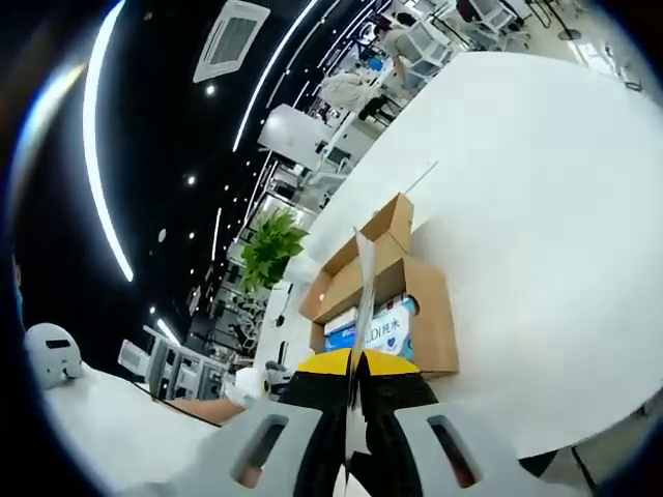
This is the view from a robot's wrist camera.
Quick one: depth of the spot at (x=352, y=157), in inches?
Its depth is about 127.3 inches.
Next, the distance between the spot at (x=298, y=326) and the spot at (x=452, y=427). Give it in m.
Roughly 0.875 metres in a straight line.
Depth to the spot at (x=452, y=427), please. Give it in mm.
The spot at (x=452, y=427) sits about 47 millimetres away.
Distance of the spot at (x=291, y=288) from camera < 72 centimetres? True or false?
false
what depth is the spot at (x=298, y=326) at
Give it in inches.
Approximately 33.5 inches.
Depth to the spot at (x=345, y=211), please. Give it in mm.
937 millimetres, roughly.
